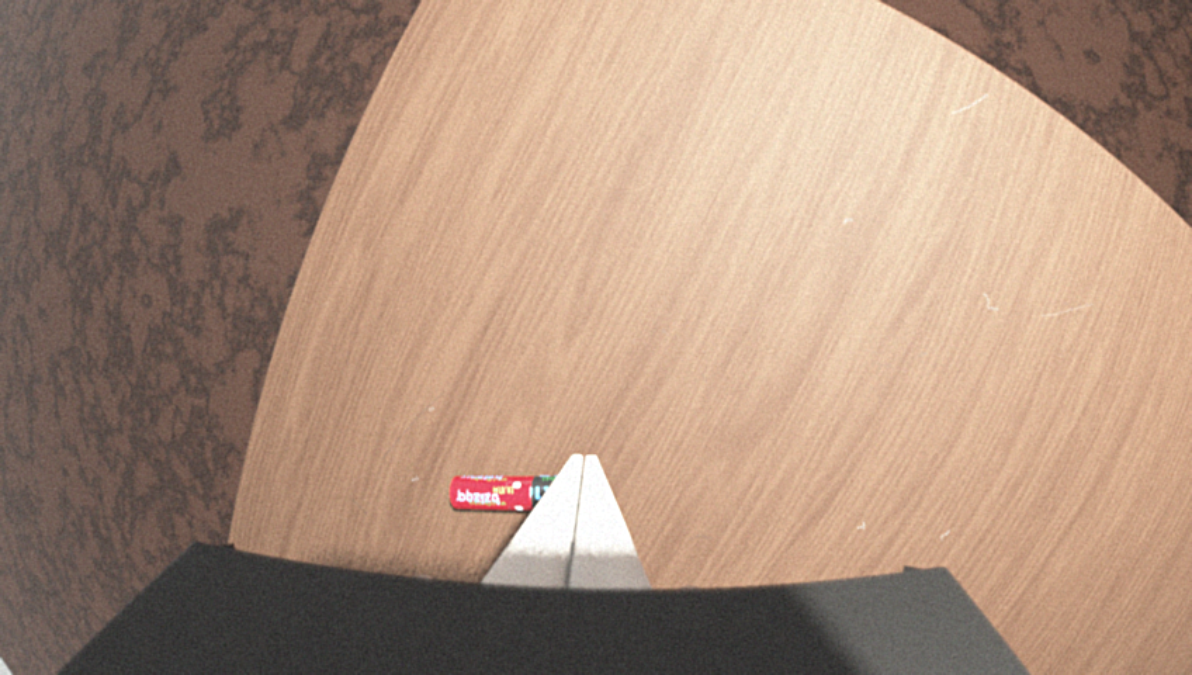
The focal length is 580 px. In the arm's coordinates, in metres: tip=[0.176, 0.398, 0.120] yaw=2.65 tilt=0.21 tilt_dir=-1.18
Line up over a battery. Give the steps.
Battery: at (499, 491)
Going straight down, the gripper lands at: (625, 406)
Error right in the picture ≈ -0.048 m
Error up in the picture ≈ -0.035 m
Picture right, in the arm's axes = (cos(yaw), sin(yaw)) = (cos(2.65), sin(2.65)) = (-0.882, 0.472)
Picture up, in the arm's axes = (-sin(yaw), cos(yaw)) = (-0.472, -0.882)
Move = error right × picture right + error up × picture up = -0.048 × (-0.882, 0.472) + (-0.035) × (-0.472, -0.882) = (0.059, 0.008) m
Goal = tip + move = (0.176, 0.398) + (0.059, 0.008) = (0.235, 0.406) m
Distance to move = √(0.059² + 0.008²) = 0.060 m
Lined up already (within 0.02 m)? 0.060 ≥ 0.02, so no
